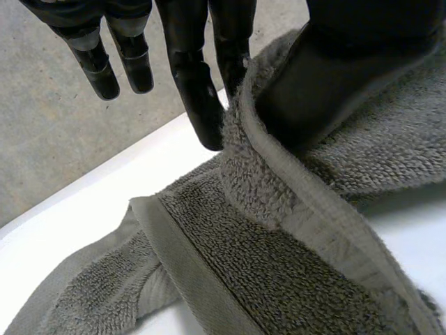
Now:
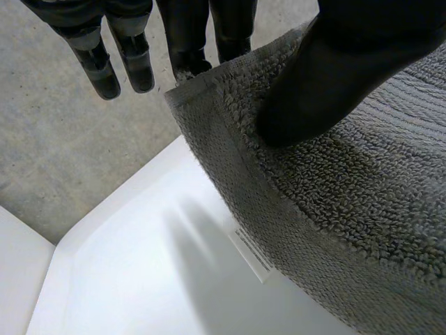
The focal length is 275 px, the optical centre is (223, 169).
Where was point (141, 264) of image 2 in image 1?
[26, 266]
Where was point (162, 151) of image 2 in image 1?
[104, 163]
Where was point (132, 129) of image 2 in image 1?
[77, 140]
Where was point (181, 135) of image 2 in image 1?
[126, 149]
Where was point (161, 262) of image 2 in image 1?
[39, 266]
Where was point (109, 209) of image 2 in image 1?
[39, 211]
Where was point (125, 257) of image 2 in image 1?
[20, 258]
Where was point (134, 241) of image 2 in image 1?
[33, 245]
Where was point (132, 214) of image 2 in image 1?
[47, 220]
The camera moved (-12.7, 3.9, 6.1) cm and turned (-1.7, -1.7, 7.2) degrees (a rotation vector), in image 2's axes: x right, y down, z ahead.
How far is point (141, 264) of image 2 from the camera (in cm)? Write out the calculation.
Match in image 1: (26, 266)
Lens distortion: small
With the camera's turn undone = (26, 266) rotated by (1.7, 1.7, -7.2) degrees = (53, 278)
Shift in x = 53 - 141 = -88 px
Pixels from centre = 53 - 223 = -170 px
Depth = (focal length · move right - pixels from centre · move ahead) / shift = (275 · (-12.7) - (-170) · 6.1) / (-88) = (-3492.5 - (-1037)) / (-88) = -2455.5 / (-88) = 27.9 cm
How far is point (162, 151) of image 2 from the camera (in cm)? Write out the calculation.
Match in image 1: (104, 163)
Lens distortion: small
With the camera's turn undone = (104, 163) rotated by (1.7, 1.7, -7.2) degrees = (113, 169)
Shift in x = 113 - 162 = -49 px
Pixels from centre = 113 - 223 = -110 px
Depth = (focal length · move right - pixels from centre · move ahead) / shift = (275 · (-12.7) - (-110) · 6.1) / (-49) = (-3492.5 - (-671)) / (-49) = -2821.5 / (-49) = 57.6 cm
